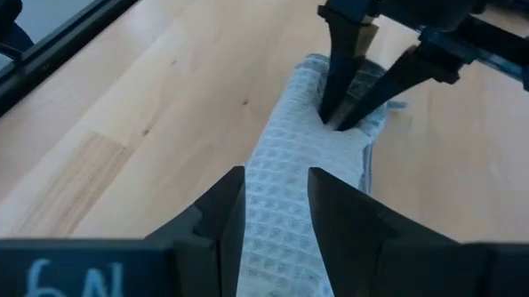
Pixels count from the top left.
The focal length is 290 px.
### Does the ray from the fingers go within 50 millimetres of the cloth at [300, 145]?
yep

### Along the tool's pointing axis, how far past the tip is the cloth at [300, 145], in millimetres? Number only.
83

